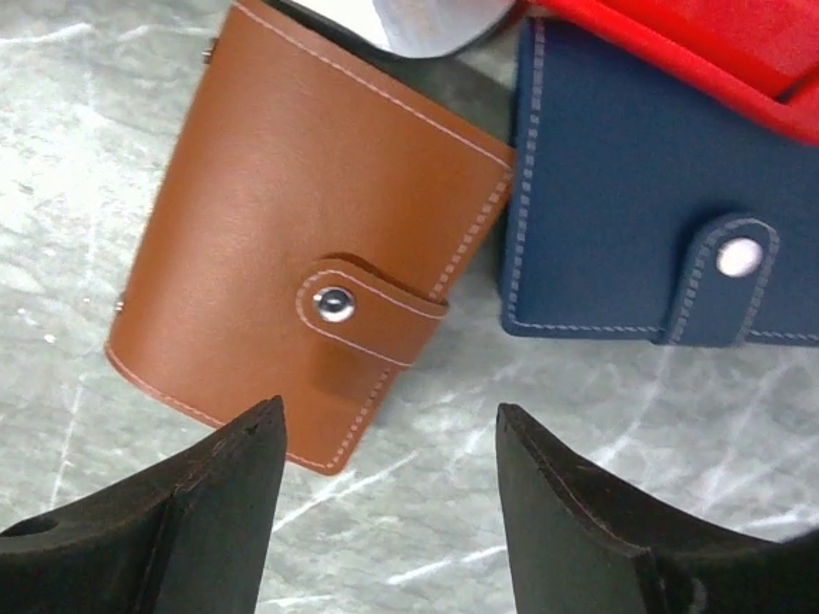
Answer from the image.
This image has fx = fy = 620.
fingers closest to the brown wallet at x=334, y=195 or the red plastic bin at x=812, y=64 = The brown wallet.
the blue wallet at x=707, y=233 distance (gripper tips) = 3.4 inches.
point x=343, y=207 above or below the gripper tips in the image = Above.
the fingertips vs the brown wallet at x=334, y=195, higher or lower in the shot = Lower.
